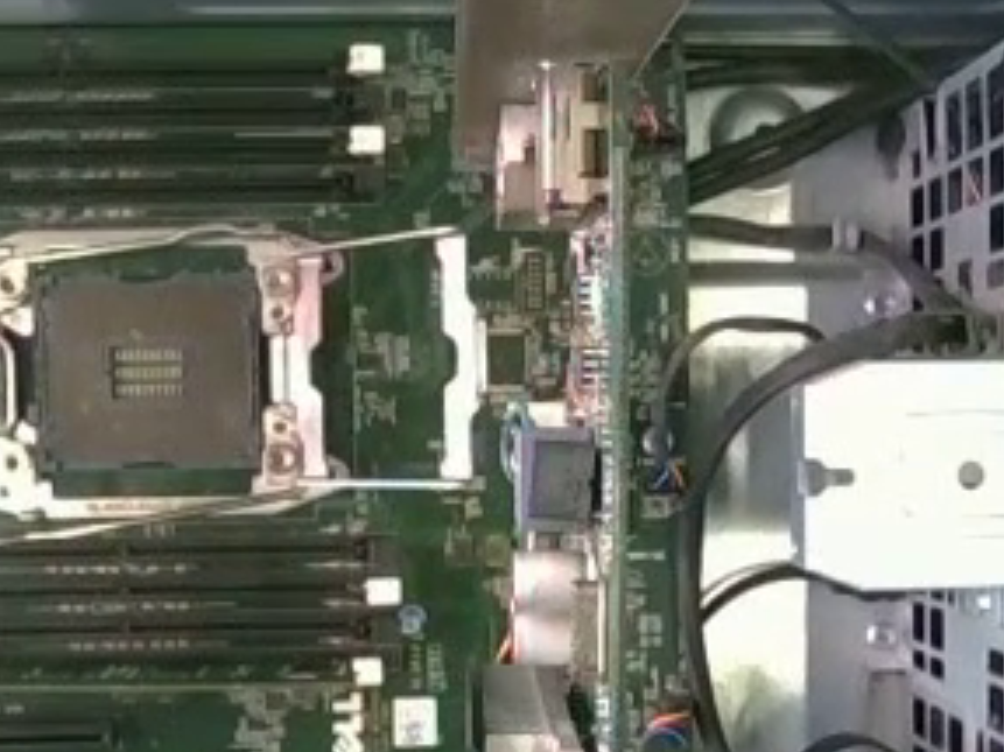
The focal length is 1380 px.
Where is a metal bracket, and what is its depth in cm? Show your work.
Pixel: (956, 470)
Edge pixels: (995, 358), (1001, 585)
Apparent span = √((1001 − 995)² + (585 − 358)²) = 227 px
Actual span ≈ 4.8 cm
Depth = focal length × actual span ÷ apparent span = 1380 × 4.8 ÷ 227 = 29.2 cm
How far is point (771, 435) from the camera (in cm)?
37.6
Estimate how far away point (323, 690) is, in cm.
36.8
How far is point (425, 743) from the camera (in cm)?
36.9
